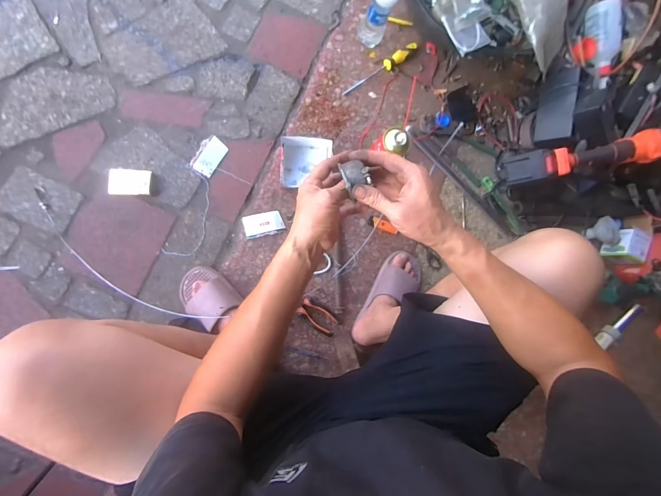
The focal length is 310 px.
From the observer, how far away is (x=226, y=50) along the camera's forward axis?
30.66 inches

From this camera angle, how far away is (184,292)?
2.311ft

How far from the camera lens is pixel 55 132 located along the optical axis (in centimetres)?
72.2

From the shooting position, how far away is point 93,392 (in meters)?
0.317

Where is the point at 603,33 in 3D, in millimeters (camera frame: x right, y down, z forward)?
(715, -562, 814)

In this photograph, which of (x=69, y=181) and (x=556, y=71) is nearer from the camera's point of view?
(x=69, y=181)

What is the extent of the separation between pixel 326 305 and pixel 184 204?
421 millimetres

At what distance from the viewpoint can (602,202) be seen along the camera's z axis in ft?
3.061

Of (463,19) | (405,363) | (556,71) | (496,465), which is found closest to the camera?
(496,465)

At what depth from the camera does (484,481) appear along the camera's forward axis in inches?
9.63

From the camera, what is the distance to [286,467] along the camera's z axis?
11.55 inches

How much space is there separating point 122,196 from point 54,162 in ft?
0.553

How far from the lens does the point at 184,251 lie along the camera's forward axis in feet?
2.412

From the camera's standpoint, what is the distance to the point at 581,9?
83.3 centimetres

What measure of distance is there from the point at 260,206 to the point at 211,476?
581mm

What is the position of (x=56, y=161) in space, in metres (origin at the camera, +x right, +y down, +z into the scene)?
(-0.635, -0.202, 0.722)

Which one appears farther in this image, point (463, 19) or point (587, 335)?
point (463, 19)

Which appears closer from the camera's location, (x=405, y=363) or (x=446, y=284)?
(x=405, y=363)

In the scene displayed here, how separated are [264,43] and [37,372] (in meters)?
0.811

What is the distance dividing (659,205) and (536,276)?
2.442ft

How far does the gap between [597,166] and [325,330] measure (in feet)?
2.827

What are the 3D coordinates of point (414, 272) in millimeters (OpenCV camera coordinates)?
(210, 61, 781)

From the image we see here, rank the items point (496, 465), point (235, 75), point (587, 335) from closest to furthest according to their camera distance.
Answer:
point (496, 465)
point (587, 335)
point (235, 75)
